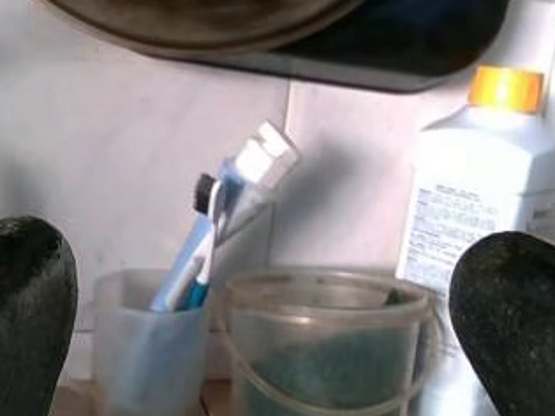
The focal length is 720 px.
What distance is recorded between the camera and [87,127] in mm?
406

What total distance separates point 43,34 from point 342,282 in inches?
8.93

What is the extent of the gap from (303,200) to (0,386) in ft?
1.305

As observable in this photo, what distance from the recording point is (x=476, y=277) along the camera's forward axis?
0.103 m

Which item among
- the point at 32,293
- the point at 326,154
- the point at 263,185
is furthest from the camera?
the point at 326,154

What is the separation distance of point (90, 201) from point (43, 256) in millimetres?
338

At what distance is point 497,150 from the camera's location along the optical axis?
1.315ft

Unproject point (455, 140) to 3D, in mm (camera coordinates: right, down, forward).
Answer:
(101, -39, 416)

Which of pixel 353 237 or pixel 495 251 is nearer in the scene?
pixel 495 251

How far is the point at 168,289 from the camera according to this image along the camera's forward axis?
0.383 metres

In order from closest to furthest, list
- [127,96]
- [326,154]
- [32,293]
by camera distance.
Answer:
[32,293], [127,96], [326,154]

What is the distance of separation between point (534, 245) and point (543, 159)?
32.6 centimetres

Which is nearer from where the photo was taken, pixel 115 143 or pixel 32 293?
pixel 32 293

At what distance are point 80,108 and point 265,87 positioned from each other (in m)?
0.113

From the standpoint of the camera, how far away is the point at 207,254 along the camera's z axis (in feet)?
1.215

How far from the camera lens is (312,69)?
0.428 meters

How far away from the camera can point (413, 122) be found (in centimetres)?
47.6

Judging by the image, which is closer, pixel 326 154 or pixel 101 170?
pixel 101 170

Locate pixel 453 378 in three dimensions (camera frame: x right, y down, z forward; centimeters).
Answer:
(10.2, 9.9, 42.7)

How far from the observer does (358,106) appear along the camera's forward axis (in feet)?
1.514

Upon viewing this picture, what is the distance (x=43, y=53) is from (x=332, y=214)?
209 mm

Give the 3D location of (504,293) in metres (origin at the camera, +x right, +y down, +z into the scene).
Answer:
(0.029, 0.011, 0.095)

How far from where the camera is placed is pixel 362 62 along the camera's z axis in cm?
41.7
